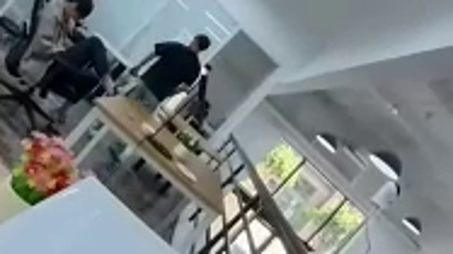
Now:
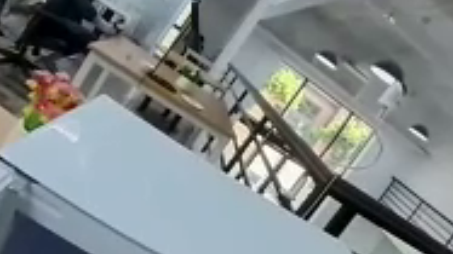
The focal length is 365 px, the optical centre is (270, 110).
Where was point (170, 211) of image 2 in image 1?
out of view
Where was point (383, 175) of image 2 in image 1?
out of view
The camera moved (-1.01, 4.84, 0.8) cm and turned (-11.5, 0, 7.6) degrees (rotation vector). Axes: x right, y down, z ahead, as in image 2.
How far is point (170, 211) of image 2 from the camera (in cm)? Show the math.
Match in image 1: out of view, so can't triangulate
Estimated depth ≈ 31.7 cm
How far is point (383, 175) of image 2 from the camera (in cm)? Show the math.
Match in image 1: out of view, so can't triangulate
Estimated depth ≈ 658.6 cm
